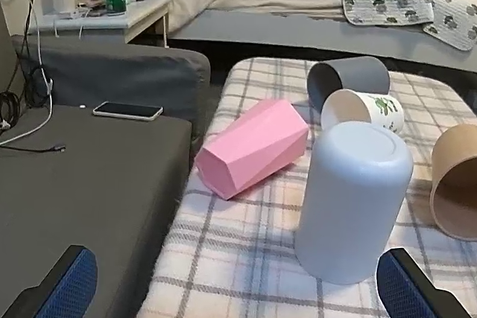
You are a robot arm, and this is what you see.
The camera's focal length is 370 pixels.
If the robot picked up the pink faceted cup near (x=253, y=146), it would carry it to the phone by moving it to the left in the frame.
In the frame, the pink faceted cup near (x=253, y=146) relative to the pale grey-blue cup near (x=351, y=201) is on the left.
For the brown paper cup near (x=474, y=180) to get to the pink faceted cup near (x=253, y=146), it must be dragged across the image to the left.
